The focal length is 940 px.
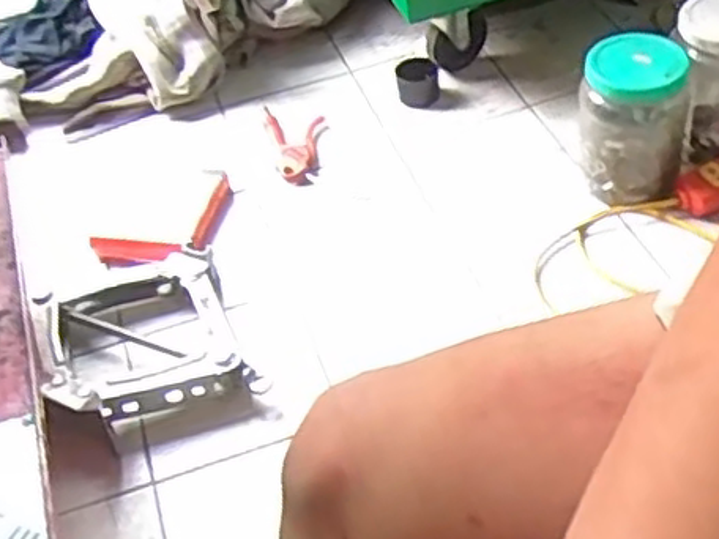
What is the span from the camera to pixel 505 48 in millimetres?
1337

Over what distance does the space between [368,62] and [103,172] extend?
1.327 ft

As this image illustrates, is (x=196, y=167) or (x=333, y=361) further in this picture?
(x=196, y=167)

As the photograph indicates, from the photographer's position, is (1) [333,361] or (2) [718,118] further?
(2) [718,118]

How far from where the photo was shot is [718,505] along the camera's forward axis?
233mm

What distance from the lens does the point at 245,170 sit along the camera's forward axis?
119.4 centimetres

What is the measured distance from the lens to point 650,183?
1.074m

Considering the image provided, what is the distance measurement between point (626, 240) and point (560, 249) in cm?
7.5

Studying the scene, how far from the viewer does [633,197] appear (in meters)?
1.091

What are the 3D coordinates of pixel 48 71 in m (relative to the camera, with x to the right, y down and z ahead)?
(-0.434, -0.276, 1.326)

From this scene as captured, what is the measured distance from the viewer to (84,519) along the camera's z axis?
888mm

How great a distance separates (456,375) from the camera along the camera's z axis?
0.337m

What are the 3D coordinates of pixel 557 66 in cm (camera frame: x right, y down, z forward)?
(29.9, -30.7, 141.2)

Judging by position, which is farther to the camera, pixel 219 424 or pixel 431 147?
pixel 431 147

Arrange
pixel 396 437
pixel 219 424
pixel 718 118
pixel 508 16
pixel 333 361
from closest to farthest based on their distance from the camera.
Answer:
pixel 396 437, pixel 219 424, pixel 333 361, pixel 718 118, pixel 508 16

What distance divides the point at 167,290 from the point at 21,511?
38.6 cm

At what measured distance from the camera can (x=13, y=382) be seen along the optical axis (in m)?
0.790

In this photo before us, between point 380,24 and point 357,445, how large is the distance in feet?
3.745

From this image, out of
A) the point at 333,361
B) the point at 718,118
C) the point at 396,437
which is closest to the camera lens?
the point at 396,437

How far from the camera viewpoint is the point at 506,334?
1.155 ft

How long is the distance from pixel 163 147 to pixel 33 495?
2.054 ft

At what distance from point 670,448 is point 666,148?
33.88 inches

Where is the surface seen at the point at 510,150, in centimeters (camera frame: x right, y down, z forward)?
(20.0, -15.8, 123.9)
